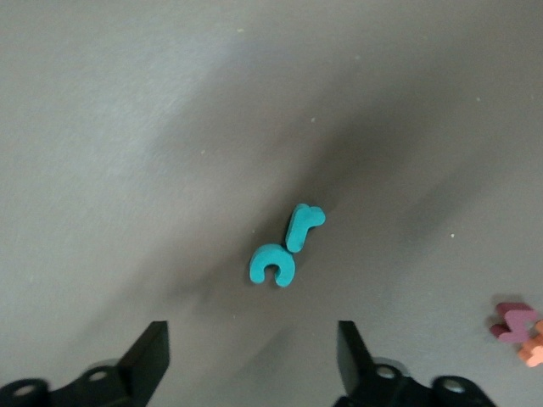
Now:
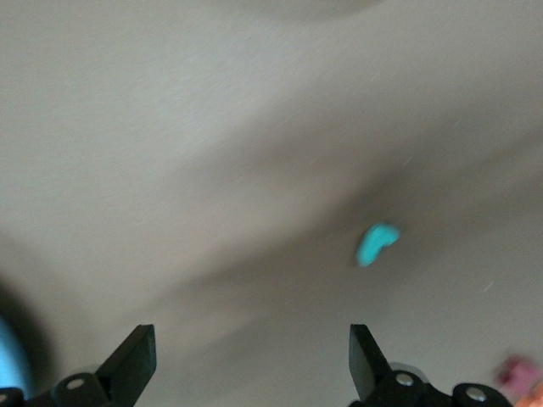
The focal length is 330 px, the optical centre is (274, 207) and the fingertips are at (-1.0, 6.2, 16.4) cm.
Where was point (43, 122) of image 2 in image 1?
out of view
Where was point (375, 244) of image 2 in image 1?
[302, 227]
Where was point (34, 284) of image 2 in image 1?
out of view
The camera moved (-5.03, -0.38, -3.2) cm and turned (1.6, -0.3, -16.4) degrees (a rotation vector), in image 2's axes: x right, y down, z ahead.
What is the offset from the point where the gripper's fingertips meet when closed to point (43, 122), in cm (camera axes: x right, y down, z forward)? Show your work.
Match in image 1: out of view, so can't triangulate
Depth ≈ 19.1 cm
Right of the camera ≈ -13.5 cm
Down from the camera ≈ -5.0 cm
From the fingertips = (right, down, depth) - fingertips = (-13.5, -5.0, 19.1) - (-1.0, 6.2, 16.4) = (-12.5, -11.2, 2.7) cm
Would the fingertips close on that exact spot? no
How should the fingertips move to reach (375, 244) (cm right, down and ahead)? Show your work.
Match in image 1: (302, 227)
Lens distortion: small
With the camera's turn undone = (302, 227) rotated by (-1.6, 0.3, 16.4) degrees = (296, 244)
Shift in x = 296 - 375 = -79 px
Pixels from centre = 296 - 274 = 22 px
Depth = (focal length * move right - pixels from centre * move ahead) / shift = (330 * (-5.03) - 22 * (-3.2)) / (-79) = (-1659.9 - (-70.4)) / (-79) = -1589.5 / (-79) = 20.1 cm
Right of the camera = (x - centre x) * depth / focal length = (375 - 274) * 20.1 / 330 = 6.2 cm
Down from the camera = (y - centre y) * depth / focal length = (244 - 207) * 20.1 / 330 = 2.3 cm
From the fingertips = (right, down, depth) - fingertips = (6.2, 2.3, 20.1) - (-1.0, 6.2, 16.4) = (7.2, -3.9, 3.7) cm
Would the fingertips close on that exact spot? no
